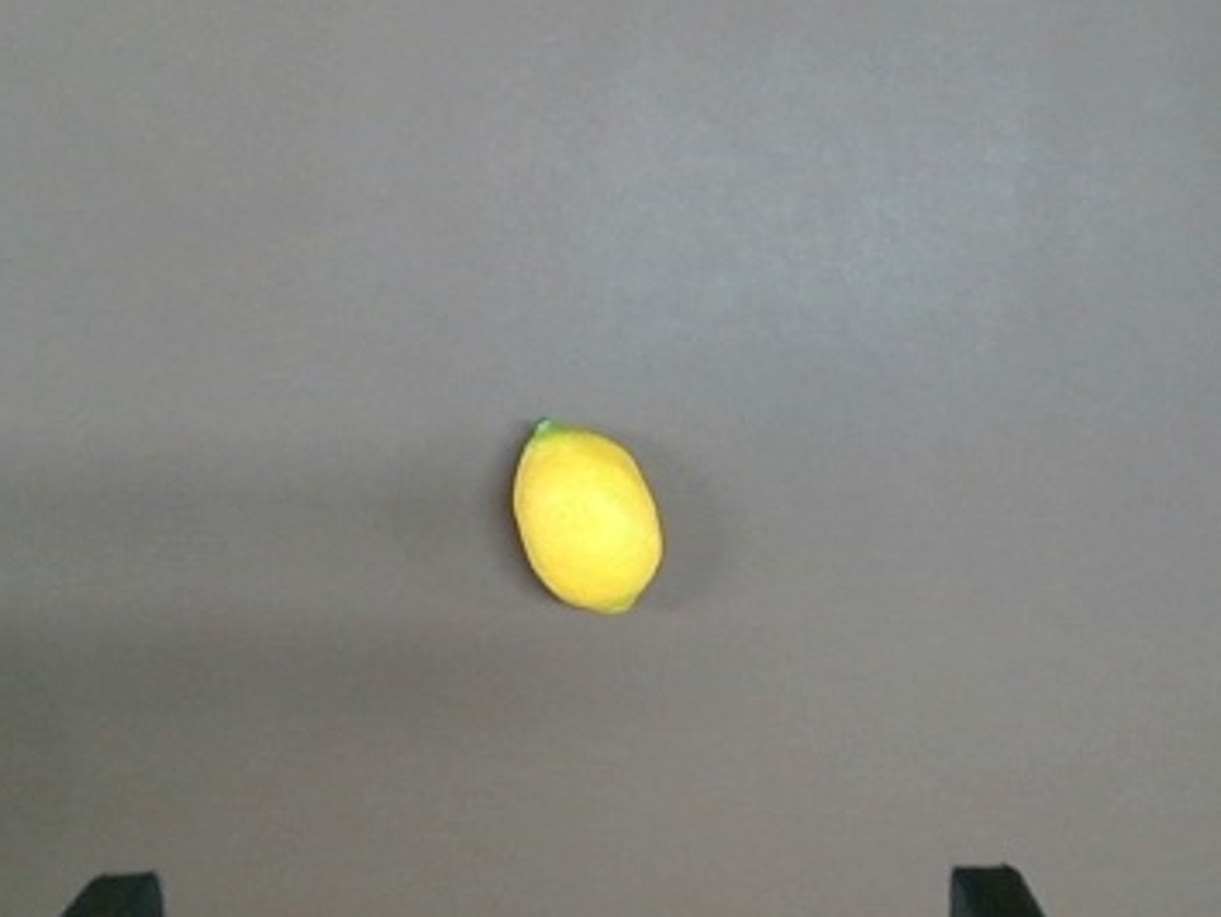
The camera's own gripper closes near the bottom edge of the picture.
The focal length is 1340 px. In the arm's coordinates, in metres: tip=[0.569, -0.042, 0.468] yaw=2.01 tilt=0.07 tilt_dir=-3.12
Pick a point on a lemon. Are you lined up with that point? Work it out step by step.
Lemon: at (584, 508)
Going straight down, the gripper lands at: (588, 492)
Gap right in the picture ≈ -0.002 m
Gap up in the picture ≈ -0.007 m
Picture right, in the arm's axes = (cos(yaw), sin(yaw)) = (cos(2.01), sin(2.01)) = (-0.425, 0.905)
Picture up, in the arm's axes = (-sin(yaw), cos(yaw)) = (-0.905, -0.425)
Move = gap right × picture right + gap up × picture up = -0.002 × (-0.425, 0.905) + (-0.007) × (-0.905, -0.425) = (0.007, 0.001) m
Goal = tip + move = (0.569, -0.042) + (0.007, 0.001) = (0.576, -0.041) m
Distance to move = √(0.007² + 0.001²) = 0.007 m
Lined up (within 0.02 m)? 0.007 < 0.02, so yes
